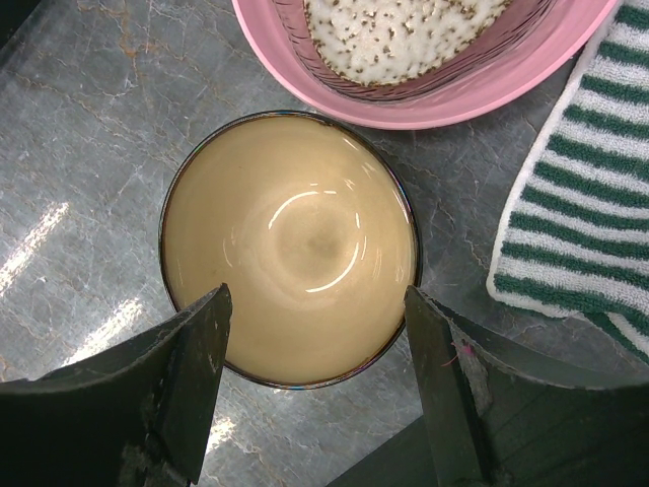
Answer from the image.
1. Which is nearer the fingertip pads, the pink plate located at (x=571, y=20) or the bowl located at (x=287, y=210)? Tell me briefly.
The nearer one: the bowl.
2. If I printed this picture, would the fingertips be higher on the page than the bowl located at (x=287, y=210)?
No.
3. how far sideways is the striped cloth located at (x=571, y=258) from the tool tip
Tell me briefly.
Approximately 0.118 metres to the right.
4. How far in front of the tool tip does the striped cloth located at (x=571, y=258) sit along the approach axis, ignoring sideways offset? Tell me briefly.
Close to 0.032 metres.
